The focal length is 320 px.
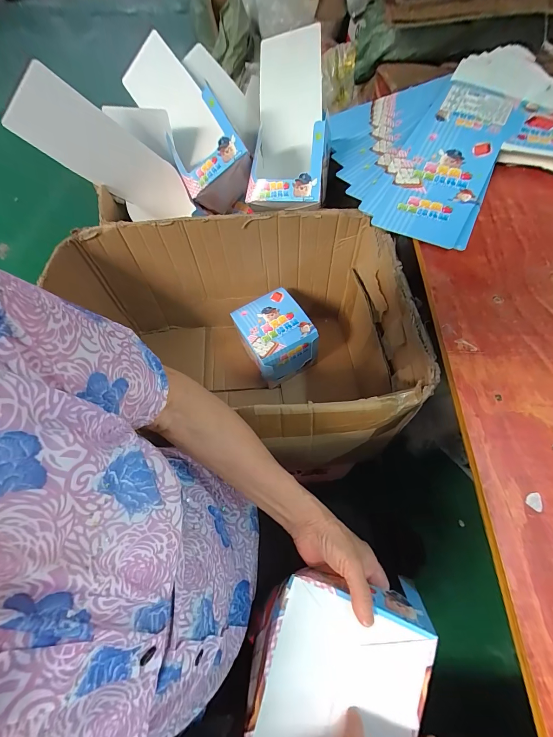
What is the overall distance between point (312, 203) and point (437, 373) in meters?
0.395

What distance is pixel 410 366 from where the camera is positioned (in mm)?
538

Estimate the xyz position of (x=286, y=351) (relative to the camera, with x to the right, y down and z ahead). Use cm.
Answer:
(2.2, -3.8, 71.3)

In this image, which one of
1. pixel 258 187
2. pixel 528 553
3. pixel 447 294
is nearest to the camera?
pixel 528 553

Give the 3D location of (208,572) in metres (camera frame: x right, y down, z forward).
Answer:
(-0.069, 0.207, 0.326)

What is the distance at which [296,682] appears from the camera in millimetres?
320

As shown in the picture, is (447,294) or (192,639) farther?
(447,294)

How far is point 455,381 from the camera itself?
0.404 metres

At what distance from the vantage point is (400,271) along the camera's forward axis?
21.66 inches

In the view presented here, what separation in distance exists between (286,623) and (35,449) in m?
0.301

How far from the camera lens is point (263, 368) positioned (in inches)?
28.05

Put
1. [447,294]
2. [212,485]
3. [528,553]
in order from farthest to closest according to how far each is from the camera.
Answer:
[447,294], [212,485], [528,553]

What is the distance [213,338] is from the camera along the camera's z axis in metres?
0.939

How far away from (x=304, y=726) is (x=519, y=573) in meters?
0.252

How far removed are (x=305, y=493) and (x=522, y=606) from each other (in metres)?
0.216

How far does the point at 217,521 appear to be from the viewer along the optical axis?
0.382m

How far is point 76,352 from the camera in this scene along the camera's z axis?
0.222 meters

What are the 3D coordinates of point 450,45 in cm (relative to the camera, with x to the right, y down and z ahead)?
(44.2, -82.0, 81.7)

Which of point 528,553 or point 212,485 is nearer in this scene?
point 528,553

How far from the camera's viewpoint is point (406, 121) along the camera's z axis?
2.210 ft

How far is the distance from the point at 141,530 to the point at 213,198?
2.269 ft

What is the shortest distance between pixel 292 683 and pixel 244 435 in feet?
0.812

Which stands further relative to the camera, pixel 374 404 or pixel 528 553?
pixel 374 404
